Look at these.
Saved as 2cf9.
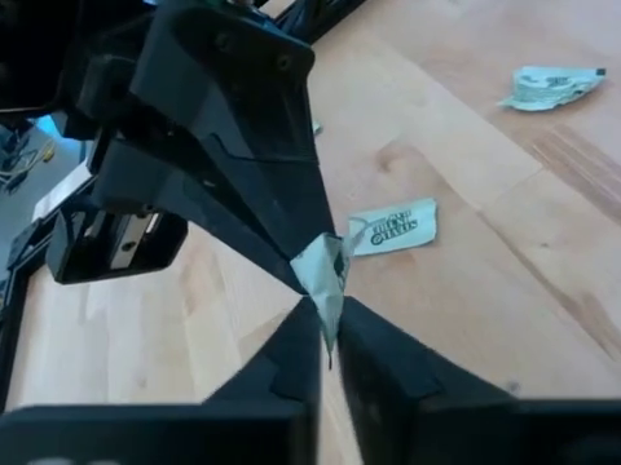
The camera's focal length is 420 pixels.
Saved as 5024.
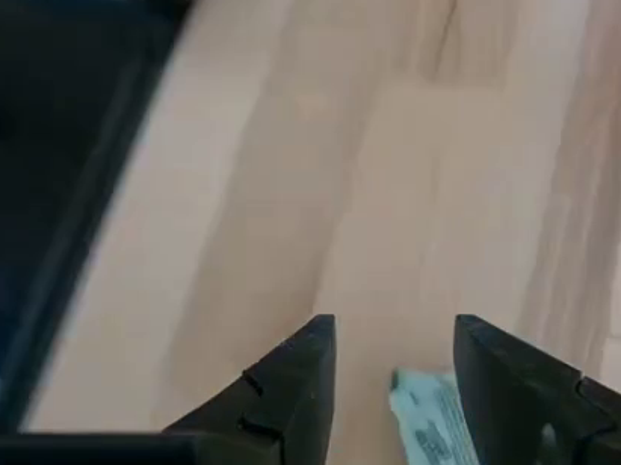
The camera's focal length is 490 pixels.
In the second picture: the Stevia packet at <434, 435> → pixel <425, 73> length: 5.3 inches.
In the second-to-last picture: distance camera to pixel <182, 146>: 5.4 inches.
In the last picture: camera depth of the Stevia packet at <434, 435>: 5.8 inches.
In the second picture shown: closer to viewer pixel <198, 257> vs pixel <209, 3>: Pixel <198, 257>.
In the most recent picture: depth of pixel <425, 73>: 7.6 inches.
